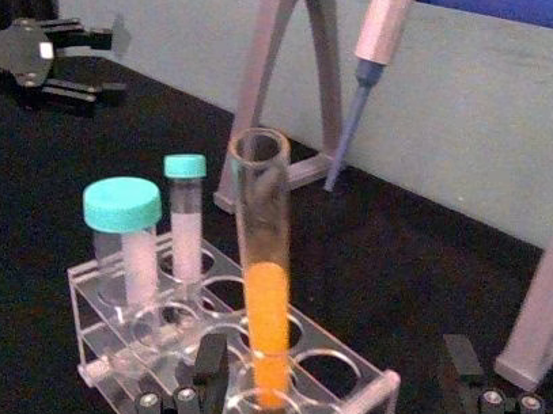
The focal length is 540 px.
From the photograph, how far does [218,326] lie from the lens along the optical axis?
11.55 inches

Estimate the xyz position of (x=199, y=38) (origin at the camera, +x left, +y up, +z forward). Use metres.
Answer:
(0.105, 0.230, 0.725)

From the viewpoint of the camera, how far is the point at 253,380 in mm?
241

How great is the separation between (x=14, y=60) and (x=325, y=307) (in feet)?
0.958

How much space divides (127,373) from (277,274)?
110 millimetres

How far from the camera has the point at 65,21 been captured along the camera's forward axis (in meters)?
0.456

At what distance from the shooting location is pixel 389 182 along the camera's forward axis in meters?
0.557

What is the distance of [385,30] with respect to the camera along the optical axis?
0.336 metres

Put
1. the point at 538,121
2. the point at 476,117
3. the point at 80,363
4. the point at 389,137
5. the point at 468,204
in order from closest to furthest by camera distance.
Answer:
1. the point at 80,363
2. the point at 538,121
3. the point at 476,117
4. the point at 468,204
5. the point at 389,137

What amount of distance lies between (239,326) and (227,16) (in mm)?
487

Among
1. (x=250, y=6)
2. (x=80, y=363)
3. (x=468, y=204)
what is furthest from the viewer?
(x=250, y=6)

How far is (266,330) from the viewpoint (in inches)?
9.16

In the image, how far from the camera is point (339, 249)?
44.3 centimetres

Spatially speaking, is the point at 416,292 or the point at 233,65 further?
the point at 233,65

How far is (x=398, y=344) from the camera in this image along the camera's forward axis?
0.350m

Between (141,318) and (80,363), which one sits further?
(80,363)

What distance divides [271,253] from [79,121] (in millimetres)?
523

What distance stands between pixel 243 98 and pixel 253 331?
0.267 meters

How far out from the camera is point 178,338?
0.933 ft

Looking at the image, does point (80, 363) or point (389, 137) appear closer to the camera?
point (80, 363)

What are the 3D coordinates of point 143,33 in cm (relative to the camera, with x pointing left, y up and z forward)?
(20.3, 26.6, 81.8)

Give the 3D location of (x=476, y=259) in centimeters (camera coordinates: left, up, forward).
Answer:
(-16.6, -4.4, 43.7)

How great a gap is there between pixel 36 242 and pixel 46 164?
145 millimetres
